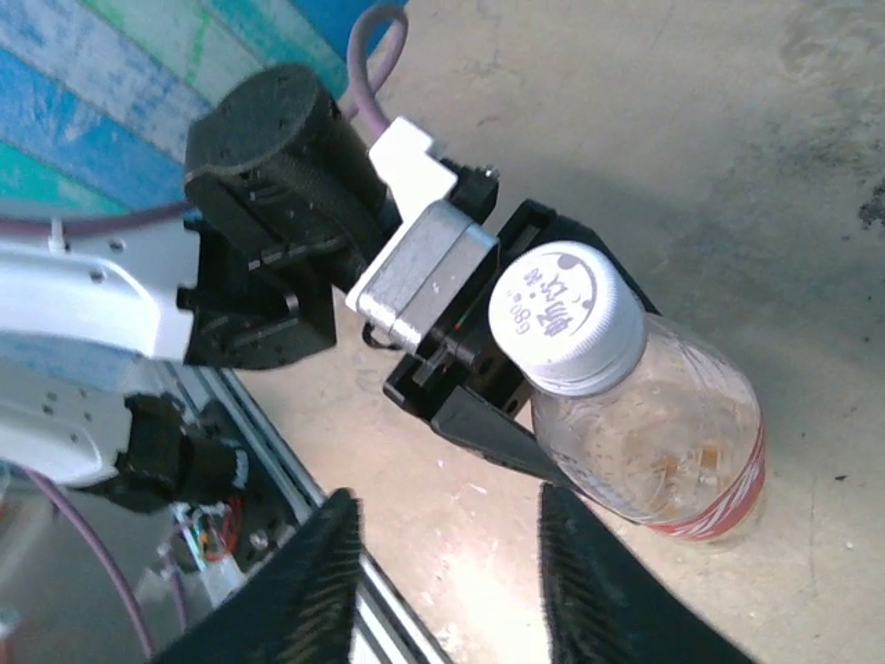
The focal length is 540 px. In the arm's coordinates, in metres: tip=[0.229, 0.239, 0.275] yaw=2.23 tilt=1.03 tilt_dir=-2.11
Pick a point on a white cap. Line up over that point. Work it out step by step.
White cap: at (567, 317)
Going straight down, the gripper lands at: (707, 562)
Gap right in the picture ~ 0.022 m (as if seen from straight overhead; perspective puts the point's pixel left of the landing spot)
Gap up in the picture ~ 0.036 m
Picture right, in the arm's axes = (cos(yaw), sin(yaw)) = (cos(2.23), sin(2.23)) = (-0.612, 0.790)
Picture up, in the arm's axes = (-sin(yaw), cos(yaw)) = (-0.790, -0.612)
Move = gap right * picture right + gap up * picture up = 0.022 * (-0.612, 0.790) + 0.036 * (-0.790, -0.612) = (-0.042, -0.005) m
Target = tip + move = (0.229, 0.239) + (-0.042, -0.005) = (0.187, 0.234) m
Distance to move = sqrt((-0.042)**2 + (-0.005)**2) = 0.042 m
Lined up before the move (within 0.02 m)? 0.042 >= 0.02, so no
